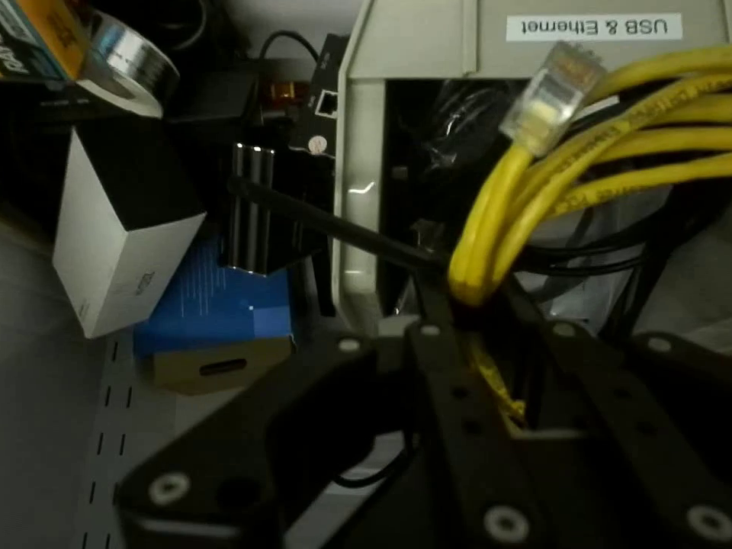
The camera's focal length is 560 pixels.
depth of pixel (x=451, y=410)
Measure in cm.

9.1 centimetres or so.

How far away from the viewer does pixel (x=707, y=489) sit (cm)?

That's 7.2 centimetres.

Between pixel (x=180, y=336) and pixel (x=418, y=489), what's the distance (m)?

Just about 0.353 metres.

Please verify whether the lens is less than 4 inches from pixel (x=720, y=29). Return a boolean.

False

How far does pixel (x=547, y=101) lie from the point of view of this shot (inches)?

Somewhere near 5.1 inches.

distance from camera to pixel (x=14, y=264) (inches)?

It's about 14.0 inches away.

